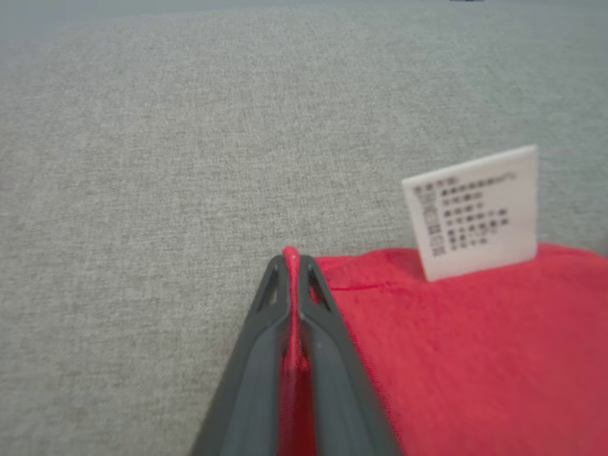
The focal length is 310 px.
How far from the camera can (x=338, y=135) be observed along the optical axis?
0.132 metres

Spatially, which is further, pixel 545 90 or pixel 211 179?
pixel 545 90

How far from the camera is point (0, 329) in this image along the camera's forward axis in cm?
8.9

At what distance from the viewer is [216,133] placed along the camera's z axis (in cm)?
13.1

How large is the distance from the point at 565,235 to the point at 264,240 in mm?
107

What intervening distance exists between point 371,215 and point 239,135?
6.5 centimetres

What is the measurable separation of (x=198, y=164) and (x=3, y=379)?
0.293 feet

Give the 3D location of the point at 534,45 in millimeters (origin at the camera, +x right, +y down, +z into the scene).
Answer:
(139, -110, 181)

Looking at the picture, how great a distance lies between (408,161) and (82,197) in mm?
126

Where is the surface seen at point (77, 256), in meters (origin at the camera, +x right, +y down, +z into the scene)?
(-0.076, 0.009, 0.102)

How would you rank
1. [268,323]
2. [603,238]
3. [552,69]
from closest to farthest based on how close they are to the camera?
[268,323], [603,238], [552,69]

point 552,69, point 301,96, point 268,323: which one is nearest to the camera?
point 268,323

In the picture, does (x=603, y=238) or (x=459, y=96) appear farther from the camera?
(x=459, y=96)

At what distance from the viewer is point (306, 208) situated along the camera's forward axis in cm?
11.2

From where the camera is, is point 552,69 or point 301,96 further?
point 552,69

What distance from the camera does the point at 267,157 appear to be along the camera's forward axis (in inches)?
4.90

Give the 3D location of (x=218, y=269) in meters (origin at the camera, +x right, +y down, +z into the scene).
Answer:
(-0.028, 0.013, 0.100)

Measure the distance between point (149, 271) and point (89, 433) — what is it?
4.5cm

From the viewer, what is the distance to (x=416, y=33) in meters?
0.185

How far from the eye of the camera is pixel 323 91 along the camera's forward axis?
0.147 meters

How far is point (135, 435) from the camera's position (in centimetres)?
7.9

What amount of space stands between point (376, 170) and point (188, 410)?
0.100 meters

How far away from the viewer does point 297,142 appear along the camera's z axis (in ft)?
0.423
